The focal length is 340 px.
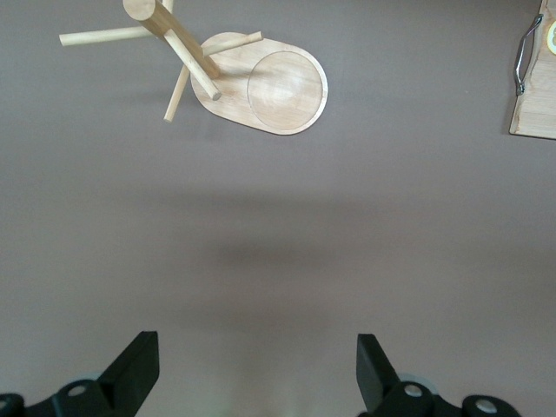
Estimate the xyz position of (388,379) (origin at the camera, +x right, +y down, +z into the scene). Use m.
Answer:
(0.037, 0.057, 0.114)

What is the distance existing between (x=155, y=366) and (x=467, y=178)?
22.63 inches

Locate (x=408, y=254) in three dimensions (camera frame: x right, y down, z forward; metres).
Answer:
(0.228, 0.075, 0.599)

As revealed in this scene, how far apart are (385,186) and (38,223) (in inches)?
23.70

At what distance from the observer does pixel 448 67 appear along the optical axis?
0.525 metres

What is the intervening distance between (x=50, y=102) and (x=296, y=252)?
470 mm

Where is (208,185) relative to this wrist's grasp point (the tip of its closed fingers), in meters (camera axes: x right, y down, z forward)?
(-0.110, -0.107, 0.403)

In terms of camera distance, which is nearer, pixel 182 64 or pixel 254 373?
pixel 182 64

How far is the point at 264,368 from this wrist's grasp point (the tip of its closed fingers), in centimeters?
54.8

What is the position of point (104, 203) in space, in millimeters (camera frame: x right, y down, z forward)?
(-301, -15, 574)

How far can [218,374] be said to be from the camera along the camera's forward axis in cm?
65.7

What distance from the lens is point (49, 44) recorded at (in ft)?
1.684

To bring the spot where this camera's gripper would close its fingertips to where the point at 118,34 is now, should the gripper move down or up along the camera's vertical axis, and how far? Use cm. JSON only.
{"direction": "up", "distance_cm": 22.0}

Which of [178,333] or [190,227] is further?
[178,333]

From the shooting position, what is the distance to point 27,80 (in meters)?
0.525

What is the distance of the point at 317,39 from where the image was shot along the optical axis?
1.689 feet

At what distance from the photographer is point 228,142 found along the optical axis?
1.809 feet

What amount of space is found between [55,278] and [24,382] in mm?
240

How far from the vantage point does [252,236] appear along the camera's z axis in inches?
23.22

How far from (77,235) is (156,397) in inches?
14.05

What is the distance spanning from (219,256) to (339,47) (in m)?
0.397

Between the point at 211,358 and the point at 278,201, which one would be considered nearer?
the point at 278,201

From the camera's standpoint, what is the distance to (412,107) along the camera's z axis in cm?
53.9

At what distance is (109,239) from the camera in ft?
1.932

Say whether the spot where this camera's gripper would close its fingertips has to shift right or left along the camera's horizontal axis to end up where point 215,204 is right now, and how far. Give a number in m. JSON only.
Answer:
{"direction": "left", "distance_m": 0.100}
